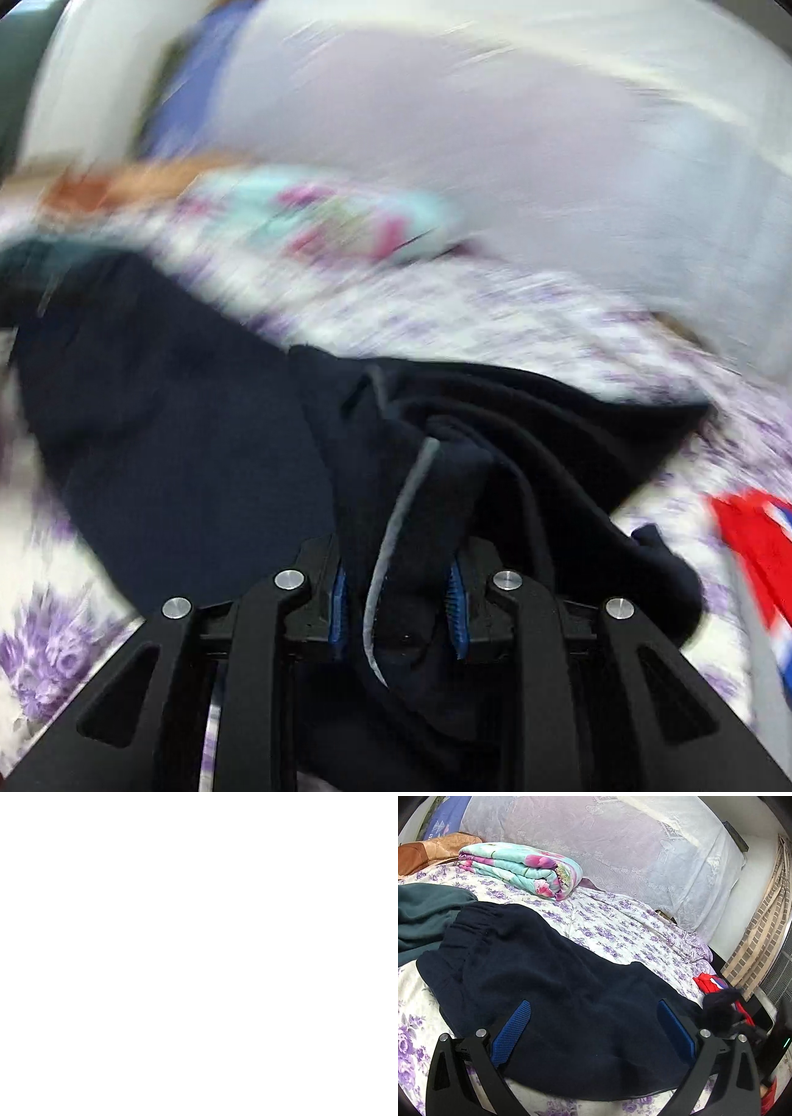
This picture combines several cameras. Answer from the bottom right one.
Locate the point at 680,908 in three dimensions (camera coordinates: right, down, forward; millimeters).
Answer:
(530, -290, 817)

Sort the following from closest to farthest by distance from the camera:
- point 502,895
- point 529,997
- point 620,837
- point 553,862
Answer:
point 529,997, point 502,895, point 553,862, point 620,837

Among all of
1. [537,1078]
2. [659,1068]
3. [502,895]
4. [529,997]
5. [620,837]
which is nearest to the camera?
[537,1078]

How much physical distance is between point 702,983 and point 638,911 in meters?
0.460

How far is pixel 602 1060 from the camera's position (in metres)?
0.119

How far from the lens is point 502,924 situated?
0.413 feet

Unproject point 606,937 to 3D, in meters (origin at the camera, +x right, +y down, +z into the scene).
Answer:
(0.032, -0.051, 0.417)

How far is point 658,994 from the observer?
0.860 feet

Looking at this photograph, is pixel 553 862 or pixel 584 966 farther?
pixel 553 862

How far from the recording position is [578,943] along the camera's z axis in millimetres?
307

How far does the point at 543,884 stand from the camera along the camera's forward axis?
0.372 meters

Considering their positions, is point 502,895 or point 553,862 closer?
point 502,895

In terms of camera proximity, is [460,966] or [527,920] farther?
[527,920]

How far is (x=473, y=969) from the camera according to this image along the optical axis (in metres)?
0.090

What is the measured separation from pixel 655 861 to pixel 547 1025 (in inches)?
35.66

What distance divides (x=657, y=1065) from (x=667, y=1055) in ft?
0.085

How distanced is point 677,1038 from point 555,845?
0.881 m

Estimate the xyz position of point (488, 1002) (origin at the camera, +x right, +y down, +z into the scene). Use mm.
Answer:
(-74, 32, 85)

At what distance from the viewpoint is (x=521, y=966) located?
0.380ft

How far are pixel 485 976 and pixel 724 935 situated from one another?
1353 millimetres

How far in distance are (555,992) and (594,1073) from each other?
80 millimetres

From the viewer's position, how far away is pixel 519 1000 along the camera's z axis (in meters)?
0.103

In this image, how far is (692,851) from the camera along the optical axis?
64.6 cm
